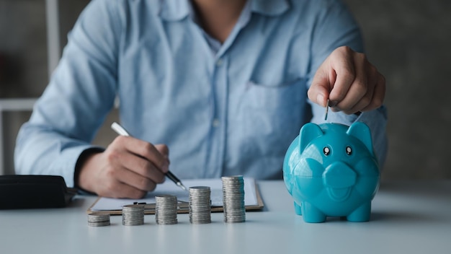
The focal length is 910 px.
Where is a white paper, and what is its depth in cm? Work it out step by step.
Pixel: (180, 193)
Edges: (91, 208), (253, 187)
Span in the image = √((253 - 91)² + (208 - 187)²) = 163 px
Actual span ≈ 20.9 cm
Depth = focal length · actual span / span in the image = 910 · 20.9 / 163 = 116.7 cm
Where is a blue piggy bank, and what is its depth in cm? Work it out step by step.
Pixel: (332, 172)
Edges: (331, 123), (333, 216)
Span in the image = √((333 - 331)² + (216 - 123)²) = 93 px
Actual span ≈ 9.7 cm
Depth = focal length · actual span / span in the image = 910 · 9.7 / 93 = 94.9 cm
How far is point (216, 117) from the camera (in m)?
1.51
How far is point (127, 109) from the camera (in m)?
1.54
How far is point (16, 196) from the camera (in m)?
1.11
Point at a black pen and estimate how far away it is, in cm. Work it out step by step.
Pixel: (168, 174)
Edges: (112, 123), (187, 190)
Span in the image = √((187 - 112)² + (190 - 123)²) = 101 px
Actual span ≈ 14.0 cm
Depth = focal length · actual span / span in the image = 910 · 14.0 / 101 = 126.1 cm
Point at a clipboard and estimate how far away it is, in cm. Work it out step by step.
Pixel: (180, 206)
Edges: (86, 211), (262, 202)
Span in the image = √((262 - 86)² + (211 - 202)²) = 176 px
Actual span ≈ 20.5 cm
Depth = focal length · actual span / span in the image = 910 · 20.5 / 176 = 106.0 cm
